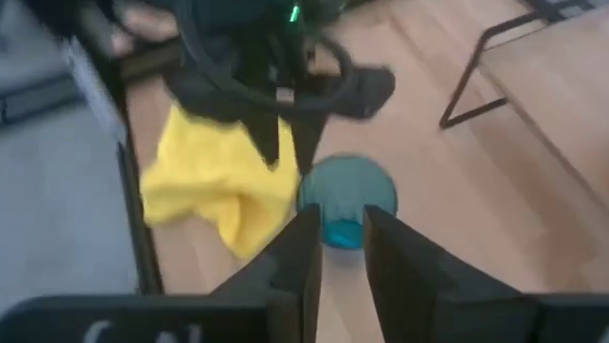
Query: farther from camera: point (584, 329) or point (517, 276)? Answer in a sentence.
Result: Point (517, 276) lies farther out.
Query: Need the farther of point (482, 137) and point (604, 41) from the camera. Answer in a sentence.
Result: Point (482, 137) is further away.
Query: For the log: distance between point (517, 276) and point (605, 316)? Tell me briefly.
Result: Roughly 44.8 centimeters.
